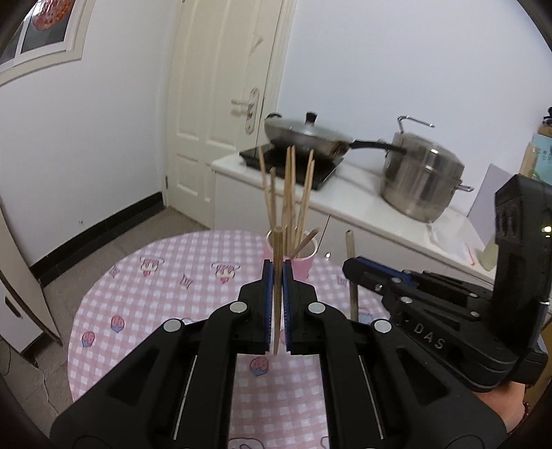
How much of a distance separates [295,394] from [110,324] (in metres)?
0.29

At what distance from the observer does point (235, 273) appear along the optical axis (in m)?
0.38

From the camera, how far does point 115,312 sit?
0.24 m

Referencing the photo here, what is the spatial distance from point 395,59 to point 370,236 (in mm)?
760

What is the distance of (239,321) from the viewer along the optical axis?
7.3 centimetres

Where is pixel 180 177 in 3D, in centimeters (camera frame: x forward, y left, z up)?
(147.9, 72.8, 27.0)

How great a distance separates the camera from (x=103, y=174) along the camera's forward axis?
1093mm

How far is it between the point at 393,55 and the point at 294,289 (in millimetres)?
996

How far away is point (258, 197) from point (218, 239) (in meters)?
0.20

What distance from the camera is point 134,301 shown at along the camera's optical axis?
27.5 centimetres

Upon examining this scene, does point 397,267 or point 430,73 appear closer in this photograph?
point 397,267

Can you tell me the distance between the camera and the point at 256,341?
0.213 ft

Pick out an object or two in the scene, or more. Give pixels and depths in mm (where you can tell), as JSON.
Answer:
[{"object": "pink cup", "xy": [305, 264], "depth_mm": 300}, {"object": "lidded wok", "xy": [304, 136], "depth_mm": 589}, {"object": "wooden chopstick", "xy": [277, 262]}, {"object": "white door", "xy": [220, 103], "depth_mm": 1079}, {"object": "round table", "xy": [145, 294], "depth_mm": 294}, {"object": "steel pot", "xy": [422, 180], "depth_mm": 502}]

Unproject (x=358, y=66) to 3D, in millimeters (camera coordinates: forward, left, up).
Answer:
(712, -345, 627)

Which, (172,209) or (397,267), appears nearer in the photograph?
(397,267)

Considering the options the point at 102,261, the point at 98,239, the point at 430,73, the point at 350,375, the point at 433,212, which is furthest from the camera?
the point at 98,239

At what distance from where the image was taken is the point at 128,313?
25.2 centimetres

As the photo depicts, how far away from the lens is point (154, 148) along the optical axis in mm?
1426
